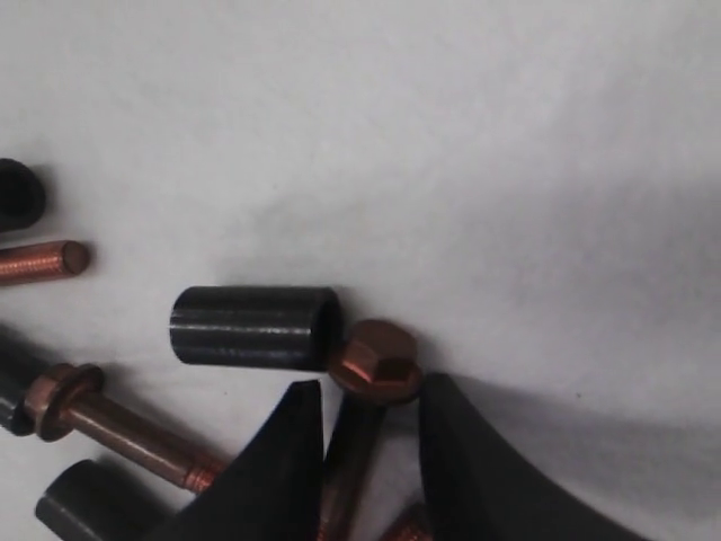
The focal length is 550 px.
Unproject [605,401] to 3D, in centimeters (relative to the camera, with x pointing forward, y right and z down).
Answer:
(10.8, 4.6, 3.0)

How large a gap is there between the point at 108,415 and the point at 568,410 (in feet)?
0.338

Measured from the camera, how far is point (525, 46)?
0.104 m

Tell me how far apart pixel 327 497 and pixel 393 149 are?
0.073 m

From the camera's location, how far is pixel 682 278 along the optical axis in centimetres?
10.1

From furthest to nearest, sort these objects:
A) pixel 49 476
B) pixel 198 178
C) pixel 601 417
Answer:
pixel 49 476
pixel 198 178
pixel 601 417

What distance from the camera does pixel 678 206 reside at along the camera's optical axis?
0.100 metres

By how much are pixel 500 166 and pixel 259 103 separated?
0.177 feet

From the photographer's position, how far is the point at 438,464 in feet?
0.326

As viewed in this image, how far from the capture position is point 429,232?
11.4 centimetres

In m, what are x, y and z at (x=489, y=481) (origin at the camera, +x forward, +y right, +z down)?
(0.077, 0.017, 0.033)

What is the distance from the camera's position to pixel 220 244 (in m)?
0.130

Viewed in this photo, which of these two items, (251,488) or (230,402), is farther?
(230,402)

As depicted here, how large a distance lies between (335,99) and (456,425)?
0.069 m

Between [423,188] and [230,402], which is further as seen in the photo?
[230,402]

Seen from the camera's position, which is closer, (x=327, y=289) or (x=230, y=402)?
(x=327, y=289)

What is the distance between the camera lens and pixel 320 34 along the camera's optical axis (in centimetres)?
11.6

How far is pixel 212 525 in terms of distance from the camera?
6.9 centimetres

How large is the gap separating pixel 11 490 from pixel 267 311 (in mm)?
112

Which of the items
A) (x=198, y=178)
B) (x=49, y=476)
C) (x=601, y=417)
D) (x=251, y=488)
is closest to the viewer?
(x=251, y=488)

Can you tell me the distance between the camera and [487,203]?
0.110 metres

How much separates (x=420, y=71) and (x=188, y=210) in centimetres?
6.2

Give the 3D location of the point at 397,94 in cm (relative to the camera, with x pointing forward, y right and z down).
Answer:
(11.3, 0.6, -3.1)
